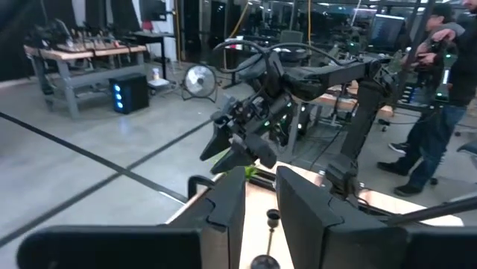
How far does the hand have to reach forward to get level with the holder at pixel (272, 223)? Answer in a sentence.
The holder at pixel (272, 223) is 32.3 centimeters ahead.
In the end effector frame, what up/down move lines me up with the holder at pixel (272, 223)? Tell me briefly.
A correction of 29.3 centimeters down.
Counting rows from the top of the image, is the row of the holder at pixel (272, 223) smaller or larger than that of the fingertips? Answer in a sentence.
The row number is larger for the holder at pixel (272, 223).
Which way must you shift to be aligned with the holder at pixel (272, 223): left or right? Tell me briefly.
Right.
